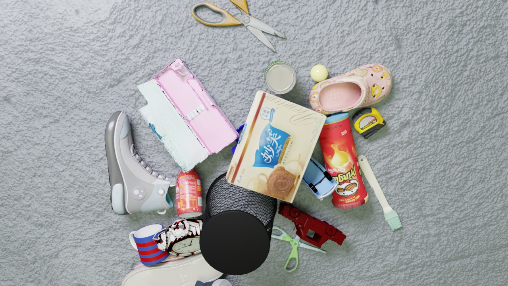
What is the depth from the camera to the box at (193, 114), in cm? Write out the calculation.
Opposite edges: (157, 74), (215, 153)
Real size parallel to the image plane ≈ 22.7 cm
Size in pixels = √((215 − 157)² + (153 − 74)²) = 98 px
Focal length ≈ 360 px
Depth = focal length × real size / size in pixels = 360 × 22.7 / 98 = 83.4 cm
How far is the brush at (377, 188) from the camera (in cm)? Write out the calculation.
Opposite edges: (360, 155), (397, 229)
Real size parallel to the image plane ≈ 20.5 cm
Size in pixels = √((397 − 360)² + (229 − 155)²) = 83 px
Depth = focal length × real size / size in pixels = 360 × 20.5 / 83 = 88.9 cm
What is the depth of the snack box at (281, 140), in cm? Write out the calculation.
Opposite edges: (292, 102), (258, 192)
Real size parallel to the image plane ≈ 20.9 cm
Size in pixels = √((292 − 258)² + (192 − 102)²) = 96 px
Depth = focal length × real size / size in pixels = 360 × 20.9 / 96 = 78.4 cm
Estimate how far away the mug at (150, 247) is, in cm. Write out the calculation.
Opposite edges: (145, 226), (156, 264)
Real size parallel to the image plane ≈ 10.1 cm
Size in pixels = √((156 − 145)² + (264 − 226)²) = 40 px
Depth = focal length × real size / size in pixels = 360 × 10.1 / 40 = 90.9 cm
